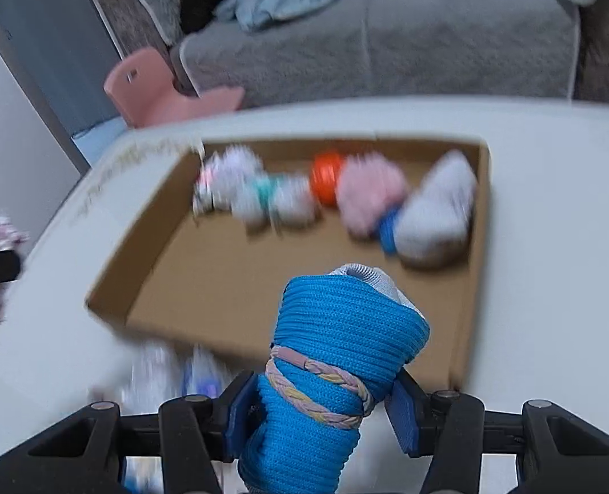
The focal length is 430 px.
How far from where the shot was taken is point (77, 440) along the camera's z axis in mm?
75

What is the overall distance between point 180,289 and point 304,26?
84.0 centimetres

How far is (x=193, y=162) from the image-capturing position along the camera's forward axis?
416 mm

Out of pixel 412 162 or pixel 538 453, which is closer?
pixel 538 453

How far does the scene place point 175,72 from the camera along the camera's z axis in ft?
3.68

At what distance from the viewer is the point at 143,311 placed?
0.35 m

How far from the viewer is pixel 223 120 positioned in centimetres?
56.1

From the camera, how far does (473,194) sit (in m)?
0.29

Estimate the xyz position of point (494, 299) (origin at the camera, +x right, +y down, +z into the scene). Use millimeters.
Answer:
(133, 35, 275)

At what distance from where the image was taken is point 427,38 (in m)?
0.87

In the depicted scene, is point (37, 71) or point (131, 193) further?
point (37, 71)

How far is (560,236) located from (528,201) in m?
0.04

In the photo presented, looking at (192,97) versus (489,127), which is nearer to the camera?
(489,127)

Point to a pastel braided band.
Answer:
[336,365]

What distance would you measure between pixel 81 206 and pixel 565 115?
617mm

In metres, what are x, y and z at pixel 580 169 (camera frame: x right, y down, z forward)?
(0.254, -0.079, 0.331)

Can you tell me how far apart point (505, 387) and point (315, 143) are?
25.7 cm

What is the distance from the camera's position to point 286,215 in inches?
13.59
